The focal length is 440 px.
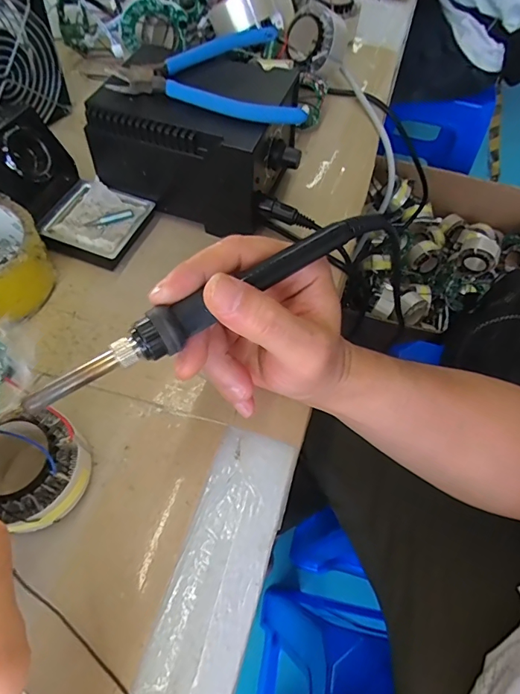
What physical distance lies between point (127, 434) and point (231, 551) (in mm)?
98

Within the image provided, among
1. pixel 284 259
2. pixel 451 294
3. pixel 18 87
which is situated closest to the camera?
pixel 284 259

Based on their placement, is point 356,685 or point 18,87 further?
point 356,685

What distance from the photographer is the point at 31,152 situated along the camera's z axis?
33.5 cm

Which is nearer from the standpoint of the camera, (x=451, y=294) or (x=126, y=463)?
(x=126, y=463)

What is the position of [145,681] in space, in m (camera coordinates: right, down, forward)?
(-0.058, 0.170, 0.223)

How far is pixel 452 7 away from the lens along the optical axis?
0.900 m

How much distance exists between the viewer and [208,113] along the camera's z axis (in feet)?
1.043

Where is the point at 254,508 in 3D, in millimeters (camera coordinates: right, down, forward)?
(-3, 99, 269)

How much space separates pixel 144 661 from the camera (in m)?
0.227

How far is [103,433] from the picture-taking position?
285 millimetres

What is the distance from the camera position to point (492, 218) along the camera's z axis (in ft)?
3.384

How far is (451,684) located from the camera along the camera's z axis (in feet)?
1.192

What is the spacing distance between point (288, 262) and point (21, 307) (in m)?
0.204

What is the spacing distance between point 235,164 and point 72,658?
1.016ft

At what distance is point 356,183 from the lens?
1.404 feet

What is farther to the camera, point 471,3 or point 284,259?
point 471,3

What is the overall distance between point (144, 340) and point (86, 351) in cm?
14.2

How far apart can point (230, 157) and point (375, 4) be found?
500 mm

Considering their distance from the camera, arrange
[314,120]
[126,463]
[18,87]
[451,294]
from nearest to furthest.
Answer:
[126,463], [18,87], [314,120], [451,294]

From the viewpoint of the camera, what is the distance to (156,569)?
24.7 cm

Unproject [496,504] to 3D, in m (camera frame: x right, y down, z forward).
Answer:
(0.180, 0.119, 0.333)

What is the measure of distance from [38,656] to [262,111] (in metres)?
0.348
